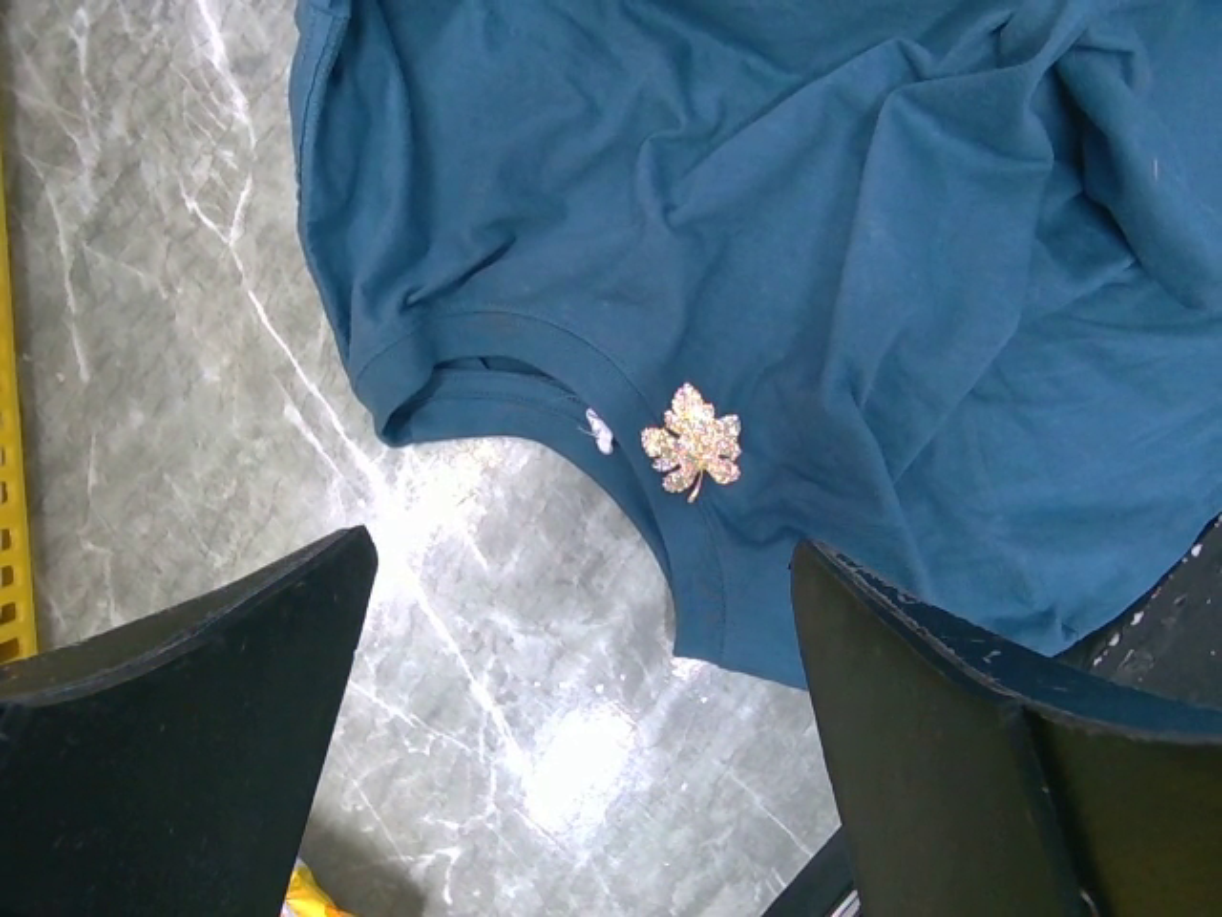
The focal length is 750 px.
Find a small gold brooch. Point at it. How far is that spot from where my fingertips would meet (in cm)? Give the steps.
Where the fingertips would meet: pixel (578, 552), depth ≈ 14.9 cm
Small gold brooch: pixel (697, 444), depth ≈ 30.0 cm
Forward = object depth - fingertip depth = 30.0 - 14.9 = 15.1 cm
Right of the fingertips ≈ 4.2 cm
Down from the fingertips ≈ -2.5 cm
Straight-line distance = √(forward² + right² + down²) = √(15.1² + 4.2² + (-2.5)²) = 15.9 cm
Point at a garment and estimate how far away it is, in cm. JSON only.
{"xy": [913, 230], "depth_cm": 26.6}
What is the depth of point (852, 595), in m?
0.11
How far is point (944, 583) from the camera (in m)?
0.31
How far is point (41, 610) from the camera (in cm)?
30.9
